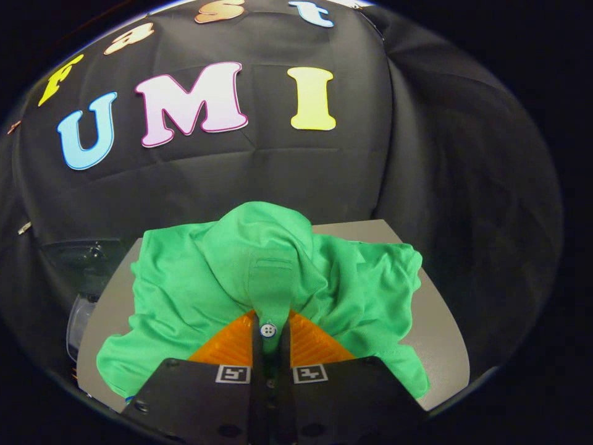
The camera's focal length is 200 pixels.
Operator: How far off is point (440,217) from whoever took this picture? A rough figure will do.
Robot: It's 56 centimetres away.
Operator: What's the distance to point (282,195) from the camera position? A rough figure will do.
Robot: Depth: 73 centimetres.
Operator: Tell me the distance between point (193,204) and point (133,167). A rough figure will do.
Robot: That's roughly 28 centimetres.
